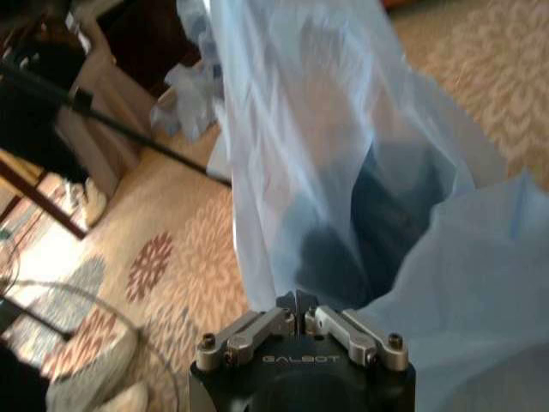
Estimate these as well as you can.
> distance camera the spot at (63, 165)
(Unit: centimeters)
139.3 centimeters
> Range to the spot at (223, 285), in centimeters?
73.6 centimeters
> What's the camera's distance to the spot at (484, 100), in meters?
0.604 meters
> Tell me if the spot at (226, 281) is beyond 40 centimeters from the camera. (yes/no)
yes
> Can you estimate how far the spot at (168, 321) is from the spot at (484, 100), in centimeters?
87.6 centimeters
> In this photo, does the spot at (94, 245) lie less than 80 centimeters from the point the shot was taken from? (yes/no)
no
